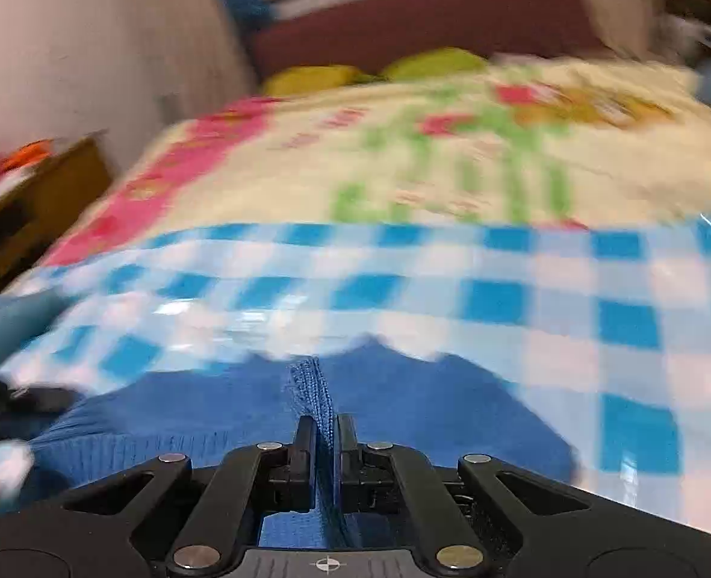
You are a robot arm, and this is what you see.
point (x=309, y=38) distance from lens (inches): 75.0
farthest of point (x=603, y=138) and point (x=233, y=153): point (x=233, y=153)
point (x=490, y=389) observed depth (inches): 10.3
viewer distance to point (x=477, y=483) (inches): 3.1
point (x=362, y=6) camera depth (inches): 69.4
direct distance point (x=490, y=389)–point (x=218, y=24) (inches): 89.0
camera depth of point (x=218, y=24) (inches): 74.3
